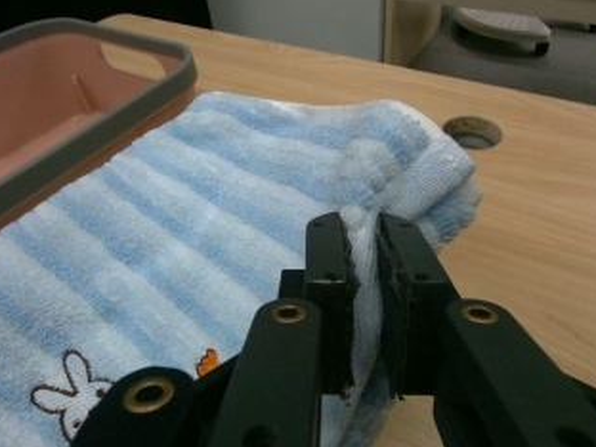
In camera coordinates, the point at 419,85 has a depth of 40 cm.
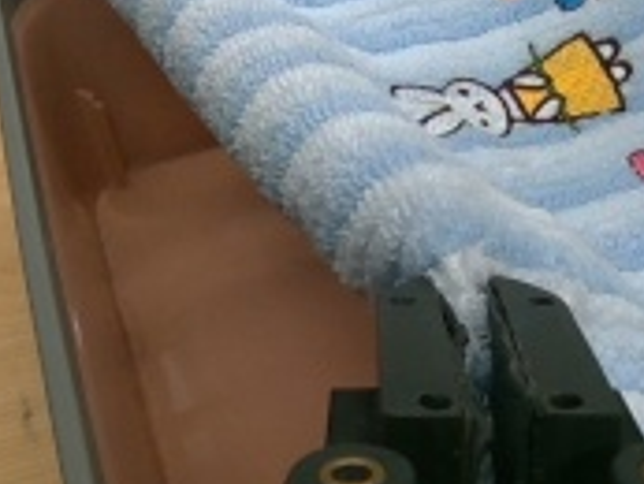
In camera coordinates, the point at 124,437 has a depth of 18 cm.
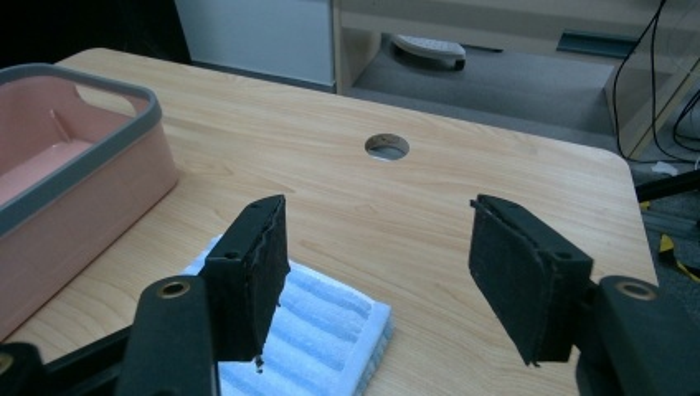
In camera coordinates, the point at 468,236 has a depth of 31 cm.
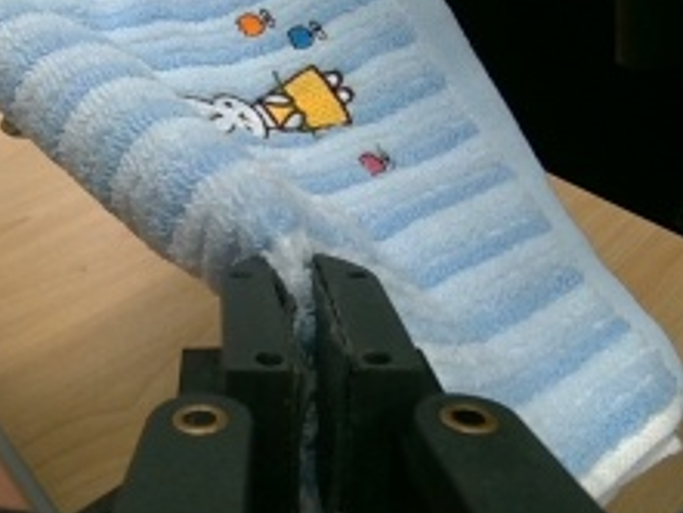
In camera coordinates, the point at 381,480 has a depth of 8 cm.
